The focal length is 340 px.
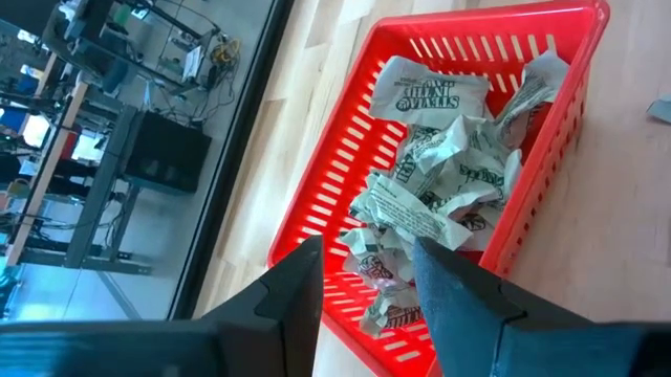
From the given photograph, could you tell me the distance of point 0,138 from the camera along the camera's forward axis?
229.5 cm

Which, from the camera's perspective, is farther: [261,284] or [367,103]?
[367,103]

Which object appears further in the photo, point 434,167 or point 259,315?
point 434,167

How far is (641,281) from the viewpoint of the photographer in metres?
0.125

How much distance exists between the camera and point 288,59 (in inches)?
14.15

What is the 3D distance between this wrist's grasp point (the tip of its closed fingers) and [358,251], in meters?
0.052

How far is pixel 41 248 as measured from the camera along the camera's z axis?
245.0 centimetres

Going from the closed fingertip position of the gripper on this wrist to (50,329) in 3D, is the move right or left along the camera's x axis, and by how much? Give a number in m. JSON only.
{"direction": "left", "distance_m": 0.040}

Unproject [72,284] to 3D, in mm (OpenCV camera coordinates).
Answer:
(-2847, 996, 3599)

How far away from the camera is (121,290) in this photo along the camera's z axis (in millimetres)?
2897

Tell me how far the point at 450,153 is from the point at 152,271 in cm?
289.7

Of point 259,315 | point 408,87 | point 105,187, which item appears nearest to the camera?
point 259,315

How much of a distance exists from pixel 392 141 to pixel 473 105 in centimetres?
5.4

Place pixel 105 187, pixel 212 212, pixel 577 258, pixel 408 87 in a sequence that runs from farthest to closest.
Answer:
pixel 105 187 > pixel 212 212 > pixel 408 87 > pixel 577 258

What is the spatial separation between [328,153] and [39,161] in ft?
9.344

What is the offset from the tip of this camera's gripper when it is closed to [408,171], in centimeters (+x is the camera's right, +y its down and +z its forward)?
(2.4, -2.9, 5.5)

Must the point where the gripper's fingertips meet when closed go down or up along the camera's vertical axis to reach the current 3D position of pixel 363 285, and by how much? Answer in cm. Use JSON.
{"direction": "down", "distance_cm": 3.4}

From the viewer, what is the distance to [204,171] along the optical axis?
2444 millimetres

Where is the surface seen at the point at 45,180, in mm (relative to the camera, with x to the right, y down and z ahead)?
(-1880, -70, 2155)

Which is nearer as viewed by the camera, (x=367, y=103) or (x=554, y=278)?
(x=554, y=278)

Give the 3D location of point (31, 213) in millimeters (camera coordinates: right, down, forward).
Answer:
(-1967, 139, 2155)

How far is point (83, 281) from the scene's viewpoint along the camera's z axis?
3676mm

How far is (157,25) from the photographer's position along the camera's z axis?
11.260 feet

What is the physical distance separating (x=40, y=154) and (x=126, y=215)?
69.1cm

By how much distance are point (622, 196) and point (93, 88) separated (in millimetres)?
3339

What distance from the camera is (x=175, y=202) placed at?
8.699 ft

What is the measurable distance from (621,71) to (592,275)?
92 mm
